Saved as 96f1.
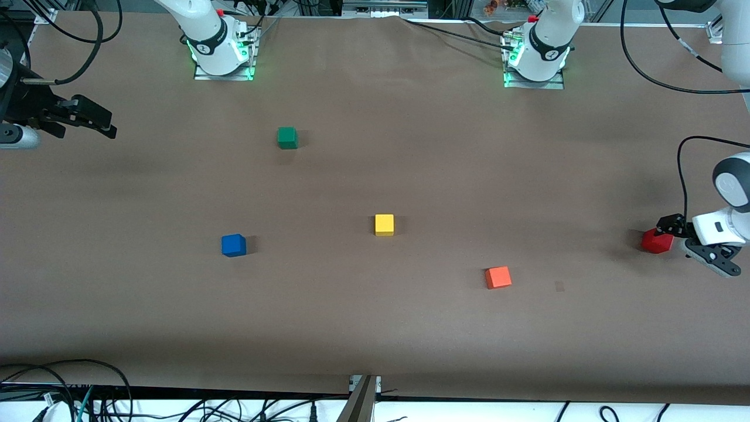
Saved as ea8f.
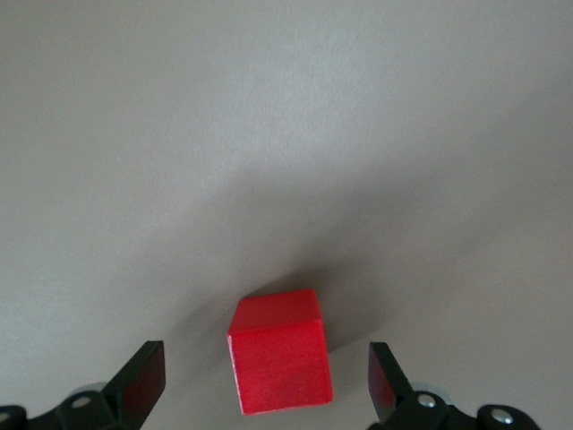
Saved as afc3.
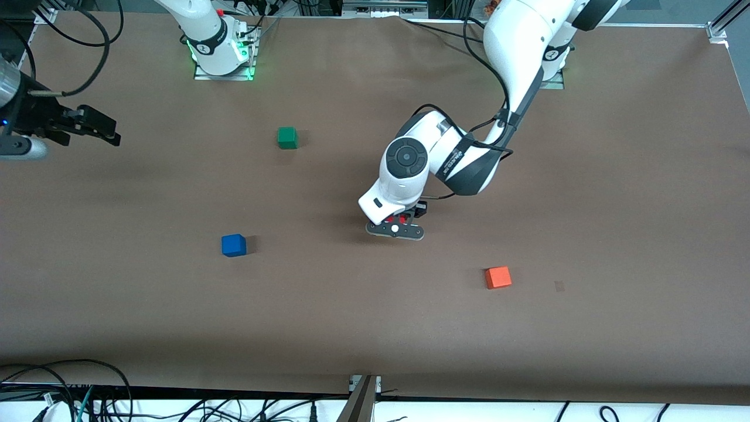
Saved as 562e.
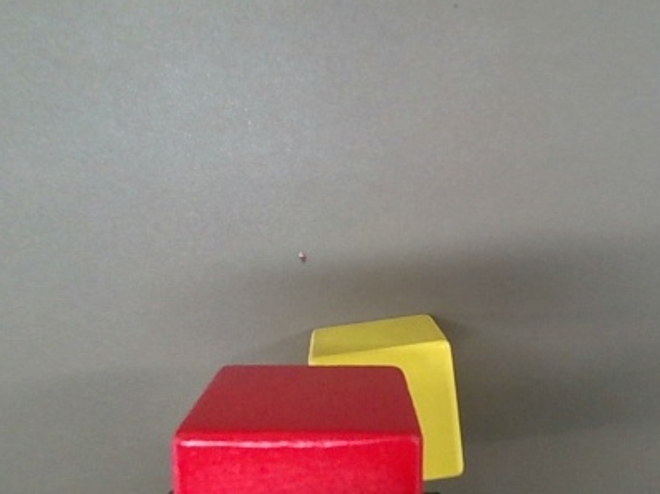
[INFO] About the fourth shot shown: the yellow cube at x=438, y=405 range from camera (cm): 21.7
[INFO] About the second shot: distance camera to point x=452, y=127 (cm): 20.5
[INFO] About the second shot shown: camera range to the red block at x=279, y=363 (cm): 16.8
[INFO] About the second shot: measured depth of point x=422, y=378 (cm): 22.7
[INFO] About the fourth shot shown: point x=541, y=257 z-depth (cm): 26.1
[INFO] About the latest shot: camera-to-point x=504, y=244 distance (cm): 26.1
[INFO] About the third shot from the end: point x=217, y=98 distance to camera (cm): 20.1
